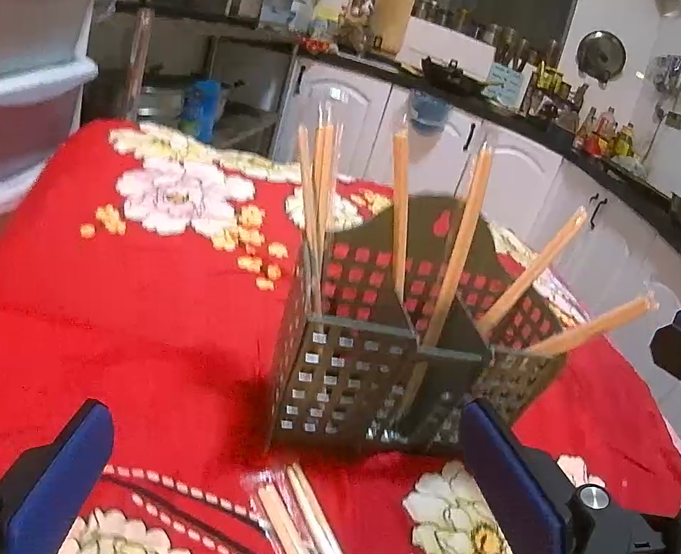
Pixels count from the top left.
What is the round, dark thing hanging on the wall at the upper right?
It looks like a pan or a pan lid hanging on the kitchen wall.
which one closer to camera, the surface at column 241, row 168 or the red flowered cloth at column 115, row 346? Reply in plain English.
That's the red flowered cloth at column 115, row 346.
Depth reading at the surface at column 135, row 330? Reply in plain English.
0.296 meters.
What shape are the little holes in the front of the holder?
The little holes are square.
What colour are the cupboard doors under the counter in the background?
White
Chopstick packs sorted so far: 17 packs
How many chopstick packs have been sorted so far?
17 packs
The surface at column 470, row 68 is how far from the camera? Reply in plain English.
Close to 2.055 meters.
